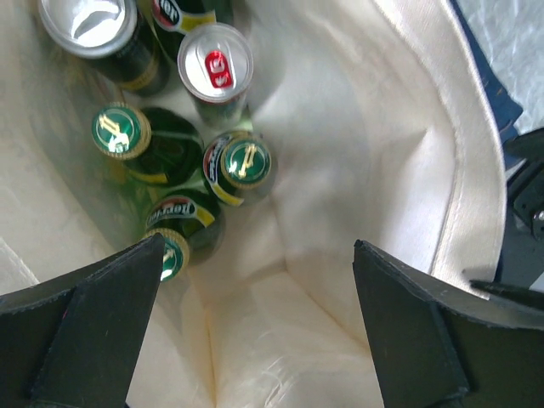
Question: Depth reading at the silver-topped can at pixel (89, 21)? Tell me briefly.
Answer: The camera is 0.20 m from the silver-topped can at pixel (89, 21).

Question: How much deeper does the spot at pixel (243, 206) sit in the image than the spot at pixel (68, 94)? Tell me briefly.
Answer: It's 0.12 m farther away.

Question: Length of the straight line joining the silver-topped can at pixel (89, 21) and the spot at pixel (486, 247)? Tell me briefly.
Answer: About 0.25 m apart.

